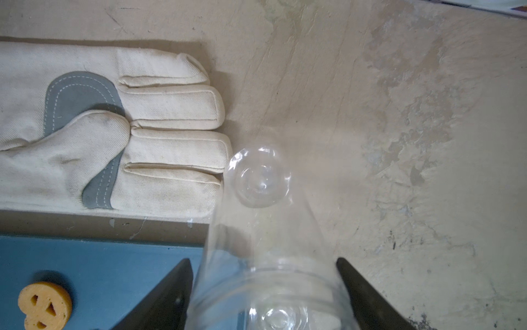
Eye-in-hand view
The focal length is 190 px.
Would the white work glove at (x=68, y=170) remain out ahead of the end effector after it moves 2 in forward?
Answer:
yes
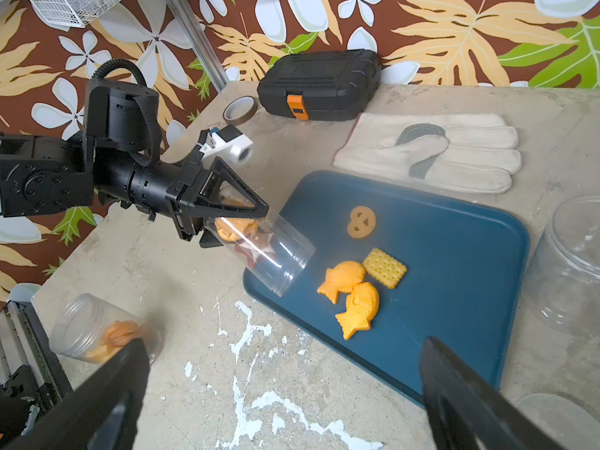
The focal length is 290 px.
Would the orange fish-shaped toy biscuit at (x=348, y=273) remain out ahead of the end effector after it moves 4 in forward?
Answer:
yes
